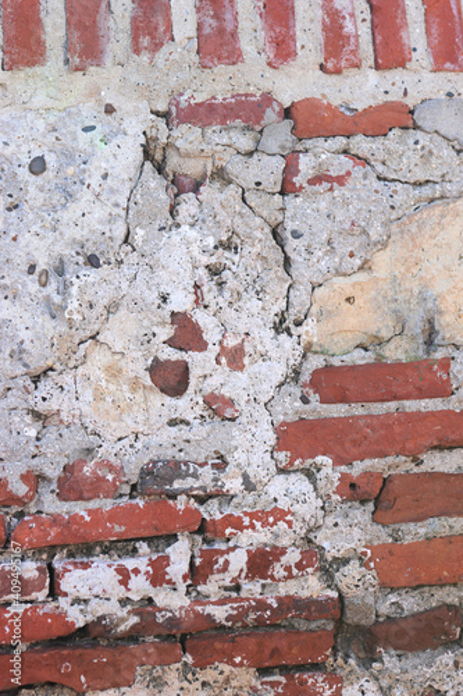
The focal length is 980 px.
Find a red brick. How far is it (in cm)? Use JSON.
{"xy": [213, 615], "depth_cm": 140.4}
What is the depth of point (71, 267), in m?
1.407
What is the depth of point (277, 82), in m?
1.459
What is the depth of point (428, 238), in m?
1.474
